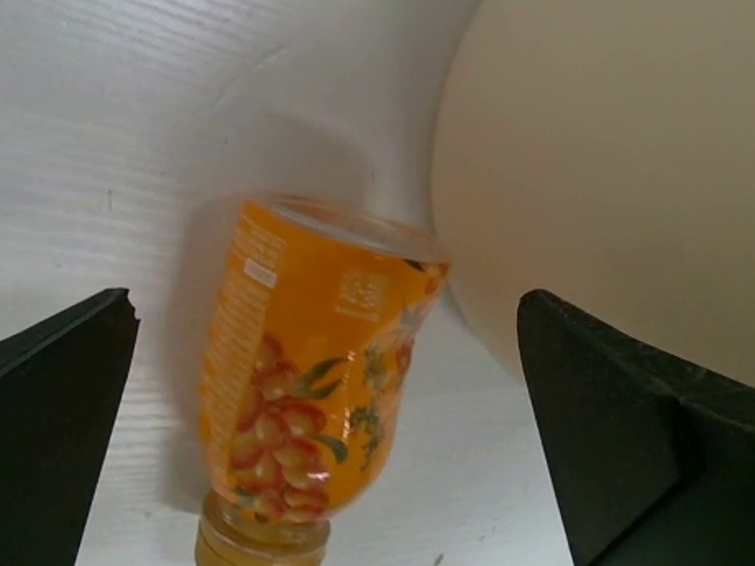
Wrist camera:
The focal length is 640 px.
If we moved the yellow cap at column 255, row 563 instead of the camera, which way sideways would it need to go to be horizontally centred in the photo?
right
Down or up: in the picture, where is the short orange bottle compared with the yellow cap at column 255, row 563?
up
